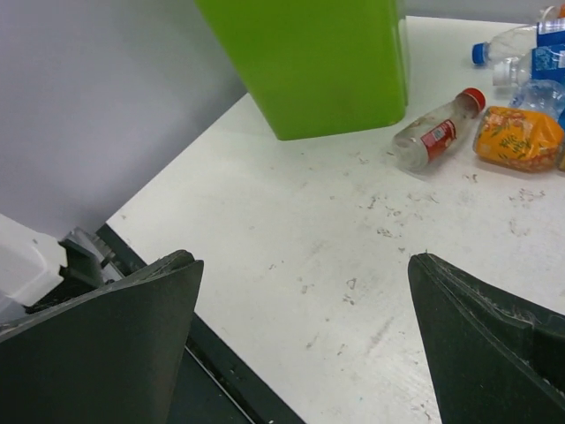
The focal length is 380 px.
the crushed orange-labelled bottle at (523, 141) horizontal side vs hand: Right
